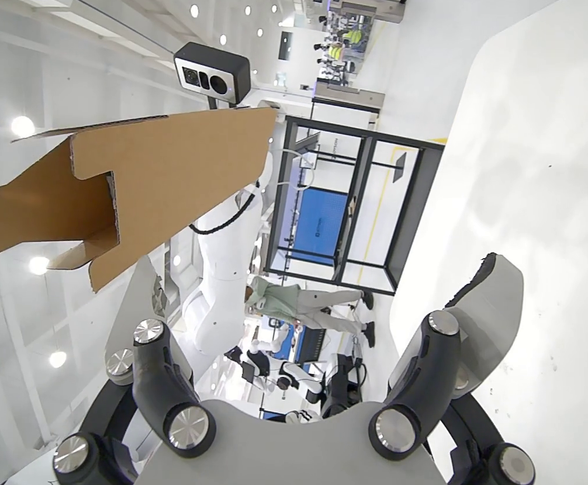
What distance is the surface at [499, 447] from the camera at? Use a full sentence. Seen from the camera, the surface at [499, 447] lies at a depth of 70 millimeters.
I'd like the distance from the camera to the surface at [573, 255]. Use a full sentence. From where the picture was taken, the surface at [573, 255] is about 229 millimeters away.
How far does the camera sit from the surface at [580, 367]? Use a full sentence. The distance between the lens and the surface at [580, 367] is 203 millimeters.
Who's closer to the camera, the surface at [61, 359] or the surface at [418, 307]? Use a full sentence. Checking the surface at [61, 359] against the surface at [418, 307], the one with less depth is the surface at [418, 307].
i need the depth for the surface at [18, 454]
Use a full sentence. Seen from the camera, the surface at [18, 454] lies at a depth of 2998 millimeters.
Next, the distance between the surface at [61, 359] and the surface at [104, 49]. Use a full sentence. The real-world distance between the surface at [61, 359] and the surface at [104, 49] is approximately 3970 millimeters.
